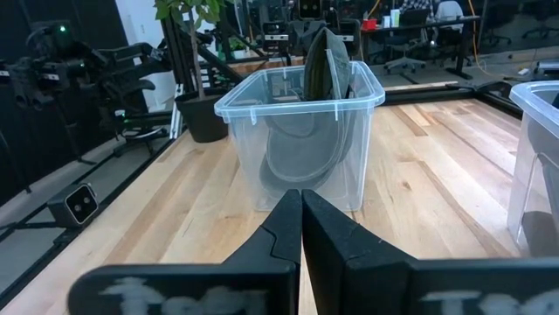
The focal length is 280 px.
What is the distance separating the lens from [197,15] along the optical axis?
20.88 inches

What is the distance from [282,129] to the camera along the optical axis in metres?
0.310

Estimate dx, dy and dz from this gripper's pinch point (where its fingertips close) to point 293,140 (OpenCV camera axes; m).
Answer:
(0.006, -0.038, 0.208)

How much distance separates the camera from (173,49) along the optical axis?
0.666 m

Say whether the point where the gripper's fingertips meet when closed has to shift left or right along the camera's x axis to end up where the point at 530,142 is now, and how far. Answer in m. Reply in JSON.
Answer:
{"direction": "right", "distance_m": 0.209}

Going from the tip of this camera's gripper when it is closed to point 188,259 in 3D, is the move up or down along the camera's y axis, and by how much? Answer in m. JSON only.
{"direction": "down", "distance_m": 0.095}

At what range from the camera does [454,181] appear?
396mm

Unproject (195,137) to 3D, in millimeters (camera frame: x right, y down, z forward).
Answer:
(-186, -45, 634)

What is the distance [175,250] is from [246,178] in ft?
0.390

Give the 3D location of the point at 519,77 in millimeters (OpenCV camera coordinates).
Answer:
(3385, -1131, 3959)

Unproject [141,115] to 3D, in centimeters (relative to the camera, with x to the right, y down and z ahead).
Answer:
(-40.9, -12.8, 84.7)

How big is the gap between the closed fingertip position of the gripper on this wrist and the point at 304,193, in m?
0.010

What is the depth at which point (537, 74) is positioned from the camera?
387.6 cm

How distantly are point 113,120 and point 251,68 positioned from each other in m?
1.030

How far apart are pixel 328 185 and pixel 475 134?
0.356 metres

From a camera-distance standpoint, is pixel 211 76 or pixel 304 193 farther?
pixel 211 76

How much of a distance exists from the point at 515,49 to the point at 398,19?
83.31 inches

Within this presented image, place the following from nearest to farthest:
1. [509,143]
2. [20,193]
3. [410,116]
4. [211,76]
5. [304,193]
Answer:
[304,193] < [509,143] < [410,116] < [211,76] < [20,193]

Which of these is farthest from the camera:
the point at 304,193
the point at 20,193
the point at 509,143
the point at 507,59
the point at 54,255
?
the point at 507,59

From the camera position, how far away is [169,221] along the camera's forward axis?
1.261ft

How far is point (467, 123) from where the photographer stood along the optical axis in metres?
0.566

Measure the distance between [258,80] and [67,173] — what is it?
9.607 ft

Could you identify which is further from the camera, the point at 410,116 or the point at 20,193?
the point at 20,193

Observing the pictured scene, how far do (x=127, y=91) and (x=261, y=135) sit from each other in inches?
27.48

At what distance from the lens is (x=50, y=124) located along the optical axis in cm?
256.8

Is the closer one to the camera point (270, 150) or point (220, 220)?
point (270, 150)

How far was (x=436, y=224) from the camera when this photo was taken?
1.064ft
